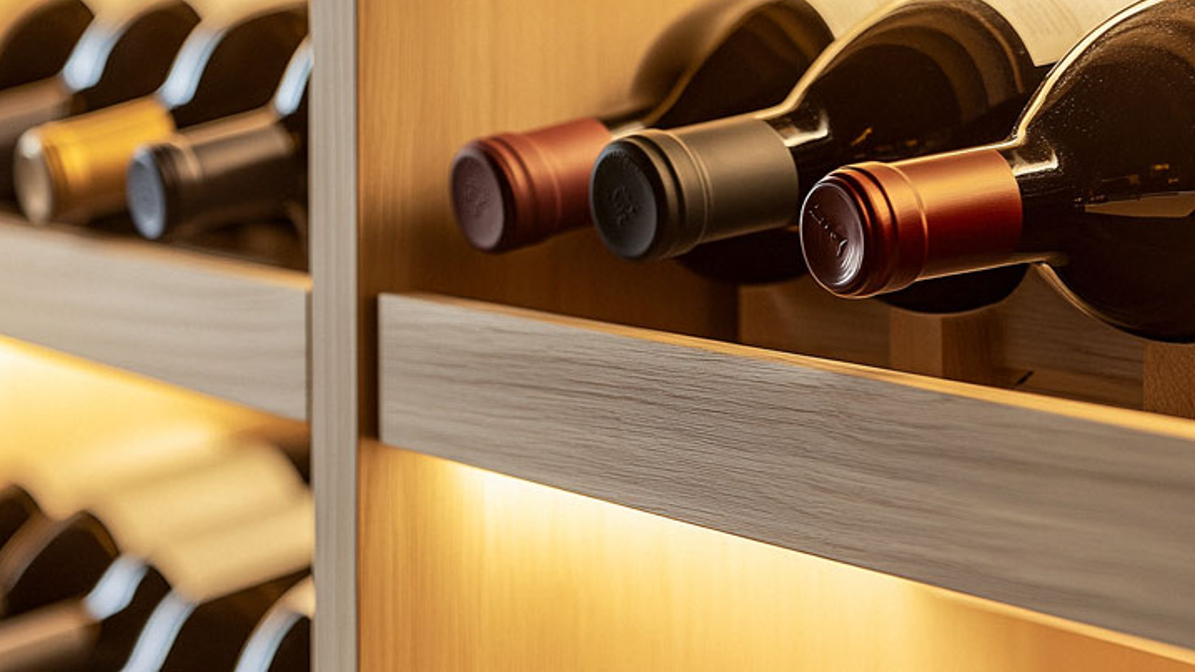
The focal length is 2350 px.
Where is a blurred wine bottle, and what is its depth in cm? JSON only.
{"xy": [92, 64], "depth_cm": 83.0}
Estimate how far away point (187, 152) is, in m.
0.707
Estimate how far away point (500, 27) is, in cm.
66.5
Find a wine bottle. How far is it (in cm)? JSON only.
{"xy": [704, 77], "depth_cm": 67.1}
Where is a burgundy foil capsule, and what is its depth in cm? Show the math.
Location: (909, 222)
Edges: (803, 245), (1019, 197)
Apparent size = √((1019 - 803)² + (245 - 197)²) = 221 px
True size ≈ 5.0 cm
Distance = focal length × true size / apparent size = 2350 × 5.0 / 221 = 53.2 cm
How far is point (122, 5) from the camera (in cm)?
86.3
